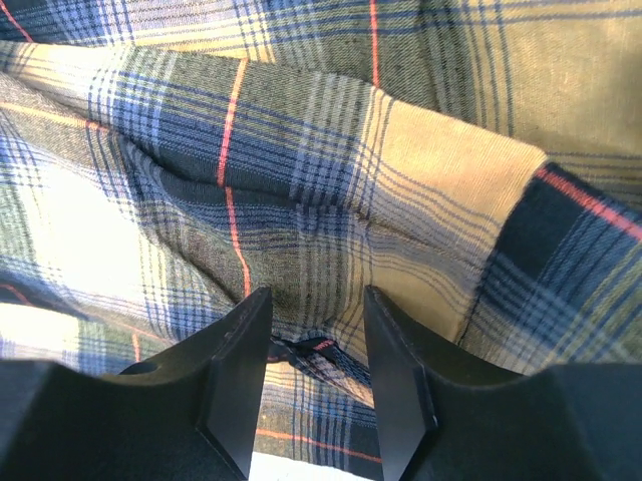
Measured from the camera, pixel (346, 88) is 112 mm away.
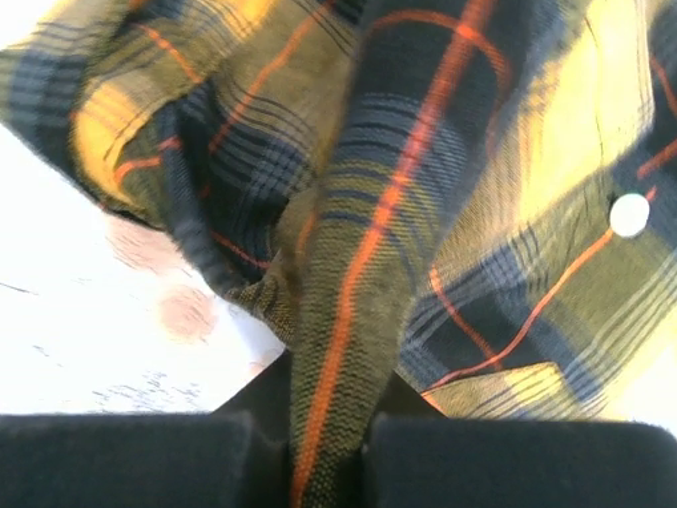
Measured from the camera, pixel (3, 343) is 216 mm away.
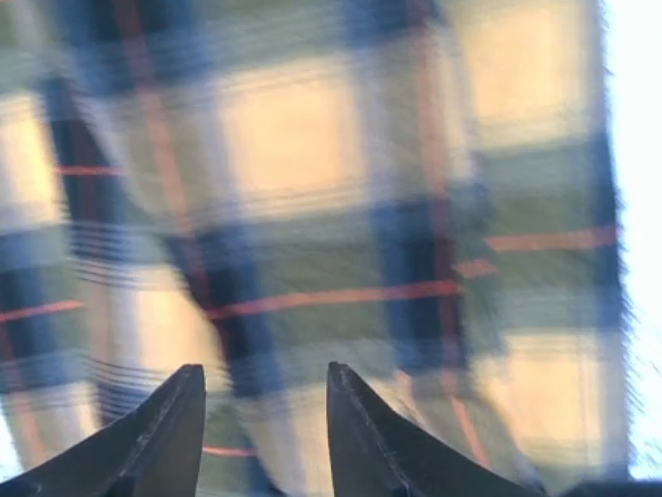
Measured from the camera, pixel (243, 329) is 257 mm away.
